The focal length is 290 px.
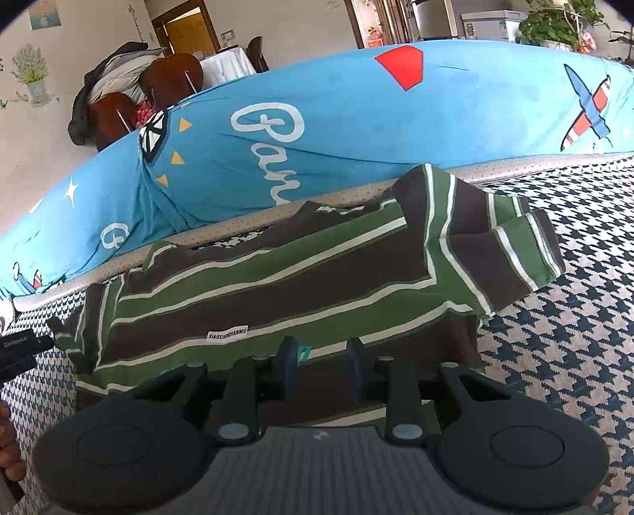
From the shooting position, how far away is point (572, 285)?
17.4 cm

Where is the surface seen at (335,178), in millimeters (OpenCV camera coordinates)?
(19, -115, 337)

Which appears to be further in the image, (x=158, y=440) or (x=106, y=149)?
(x=106, y=149)

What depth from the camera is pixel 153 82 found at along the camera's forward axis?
1.12 metres

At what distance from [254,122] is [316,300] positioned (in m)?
0.23

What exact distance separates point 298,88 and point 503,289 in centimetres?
29.6

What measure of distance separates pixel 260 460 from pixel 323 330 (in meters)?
0.17

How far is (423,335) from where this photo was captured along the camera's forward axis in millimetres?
184

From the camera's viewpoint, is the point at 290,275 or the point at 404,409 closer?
the point at 404,409

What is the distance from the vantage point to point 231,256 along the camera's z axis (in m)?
0.28

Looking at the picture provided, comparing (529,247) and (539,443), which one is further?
(529,247)

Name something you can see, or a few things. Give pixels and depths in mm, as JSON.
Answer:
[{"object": "houndstooth cover", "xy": [555, 357], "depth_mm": 149}]

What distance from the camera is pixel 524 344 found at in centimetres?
16.4

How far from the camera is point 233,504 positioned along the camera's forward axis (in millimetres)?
36

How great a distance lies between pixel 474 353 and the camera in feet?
0.53

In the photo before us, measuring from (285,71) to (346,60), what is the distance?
7.3cm

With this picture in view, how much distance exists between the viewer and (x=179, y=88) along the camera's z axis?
1.19 meters

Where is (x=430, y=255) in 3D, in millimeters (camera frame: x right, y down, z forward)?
(88, -16, 223)
